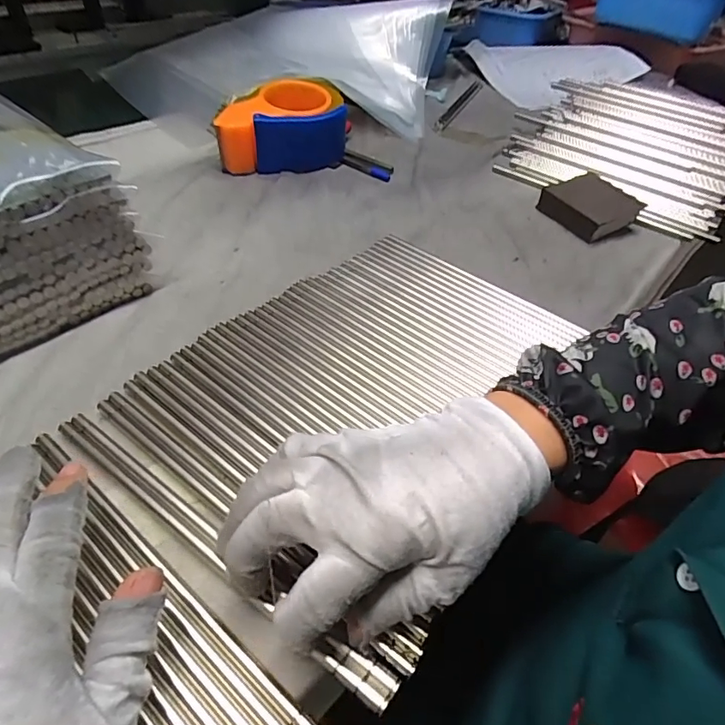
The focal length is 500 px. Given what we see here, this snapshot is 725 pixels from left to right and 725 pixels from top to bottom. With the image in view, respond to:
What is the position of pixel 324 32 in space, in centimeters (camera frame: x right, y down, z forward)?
(-5.4, -46.5, 70.6)

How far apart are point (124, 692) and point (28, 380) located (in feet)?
0.725

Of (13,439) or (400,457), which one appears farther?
(13,439)

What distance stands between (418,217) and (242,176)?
0.651 ft

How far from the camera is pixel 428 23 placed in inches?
27.14

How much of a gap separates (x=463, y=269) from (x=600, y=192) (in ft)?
0.686

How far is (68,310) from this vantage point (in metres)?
0.350

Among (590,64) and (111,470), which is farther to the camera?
(590,64)

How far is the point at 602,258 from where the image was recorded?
0.485 m

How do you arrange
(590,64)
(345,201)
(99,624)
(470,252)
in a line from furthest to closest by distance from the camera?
(590,64)
(345,201)
(470,252)
(99,624)

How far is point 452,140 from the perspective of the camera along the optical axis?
648 millimetres

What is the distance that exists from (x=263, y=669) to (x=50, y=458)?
6.53 inches

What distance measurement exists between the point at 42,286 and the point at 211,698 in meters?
0.267

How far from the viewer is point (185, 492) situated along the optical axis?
27.0 centimetres

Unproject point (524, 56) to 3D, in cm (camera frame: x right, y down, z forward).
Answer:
(27.4, -51.5, 84.6)

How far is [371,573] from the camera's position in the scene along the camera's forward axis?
0.642ft

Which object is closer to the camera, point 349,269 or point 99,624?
point 99,624

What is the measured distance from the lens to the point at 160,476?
27.6 centimetres

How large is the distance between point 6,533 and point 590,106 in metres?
0.775

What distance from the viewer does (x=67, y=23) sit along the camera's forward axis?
2.443 ft

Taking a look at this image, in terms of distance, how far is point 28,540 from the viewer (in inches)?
7.58

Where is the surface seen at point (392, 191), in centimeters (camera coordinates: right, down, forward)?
(3.2, -18.5, 53.9)

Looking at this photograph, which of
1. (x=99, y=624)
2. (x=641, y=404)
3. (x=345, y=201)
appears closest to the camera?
(x=99, y=624)
